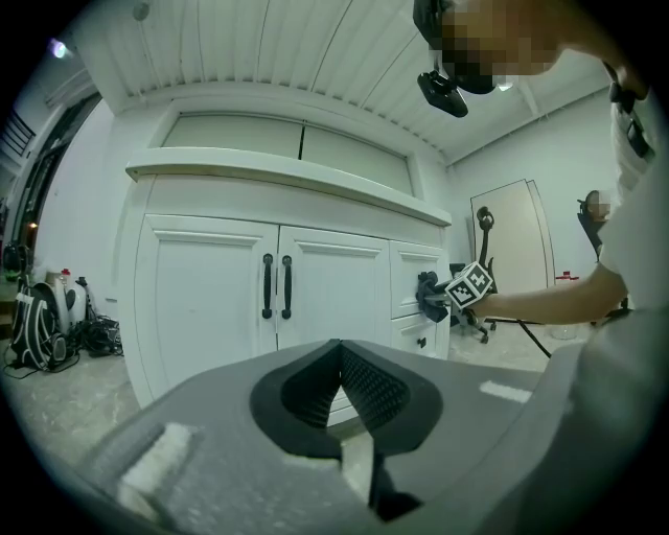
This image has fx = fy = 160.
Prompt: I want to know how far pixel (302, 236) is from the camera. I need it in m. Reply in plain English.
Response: Relative to the camera, pixel (302, 236) sits at a depth of 0.317m.

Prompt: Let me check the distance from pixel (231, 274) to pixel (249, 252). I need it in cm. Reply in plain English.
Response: Measured point to point, pixel (231, 274) and pixel (249, 252) are 5.2cm apart.

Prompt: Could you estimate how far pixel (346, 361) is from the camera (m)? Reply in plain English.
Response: The depth of pixel (346, 361) is 0.095m.

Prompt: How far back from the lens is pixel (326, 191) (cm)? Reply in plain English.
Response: From the lens, pixel (326, 191) is about 34.4cm away.

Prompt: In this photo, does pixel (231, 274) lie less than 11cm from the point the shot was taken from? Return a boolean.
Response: False

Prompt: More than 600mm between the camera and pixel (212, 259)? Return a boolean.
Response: False

